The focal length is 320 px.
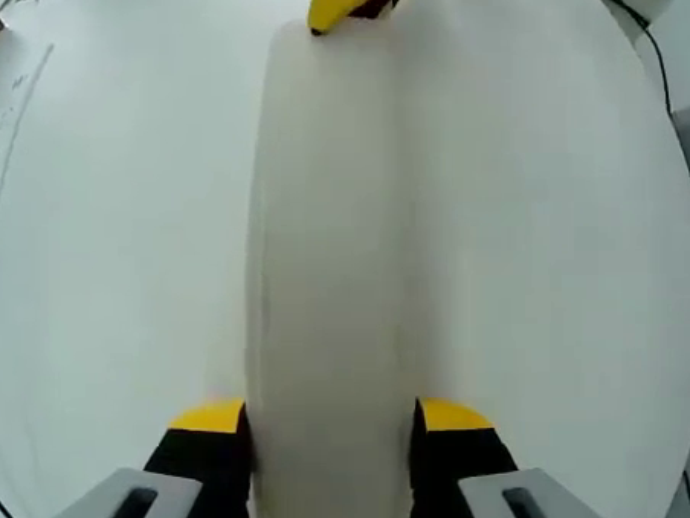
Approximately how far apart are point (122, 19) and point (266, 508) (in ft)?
1.040

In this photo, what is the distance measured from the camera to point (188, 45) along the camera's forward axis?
14.6cm

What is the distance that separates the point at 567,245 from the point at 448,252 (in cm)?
6.8

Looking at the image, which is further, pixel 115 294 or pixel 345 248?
pixel 115 294

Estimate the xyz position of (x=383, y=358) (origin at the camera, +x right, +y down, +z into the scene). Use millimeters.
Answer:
(12, 30, 95)

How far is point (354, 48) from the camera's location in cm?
10.8

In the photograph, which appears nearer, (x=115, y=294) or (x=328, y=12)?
(x=328, y=12)

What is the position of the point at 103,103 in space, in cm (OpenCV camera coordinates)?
(-15.0, -9.6, 14.0)

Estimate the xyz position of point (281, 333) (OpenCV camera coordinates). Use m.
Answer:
(-0.019, 0.023, 0.094)

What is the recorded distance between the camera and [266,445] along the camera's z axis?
0.089 metres

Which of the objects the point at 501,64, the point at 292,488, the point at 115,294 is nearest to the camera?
the point at 292,488

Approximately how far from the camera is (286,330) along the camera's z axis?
0.095m

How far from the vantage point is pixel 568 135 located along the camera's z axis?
144mm

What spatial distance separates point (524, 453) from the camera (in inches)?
4.69

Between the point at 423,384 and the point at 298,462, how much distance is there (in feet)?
0.199

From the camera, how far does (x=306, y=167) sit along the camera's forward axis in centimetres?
10.1

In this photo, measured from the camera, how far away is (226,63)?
144 millimetres

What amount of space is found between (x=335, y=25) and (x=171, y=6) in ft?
0.505

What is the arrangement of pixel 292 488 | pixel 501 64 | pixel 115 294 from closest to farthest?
pixel 292 488 < pixel 115 294 < pixel 501 64

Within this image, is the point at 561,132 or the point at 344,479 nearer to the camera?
the point at 344,479

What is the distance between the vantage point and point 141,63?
0.474 feet

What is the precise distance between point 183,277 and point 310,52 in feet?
0.349

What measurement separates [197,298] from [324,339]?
0.065 m
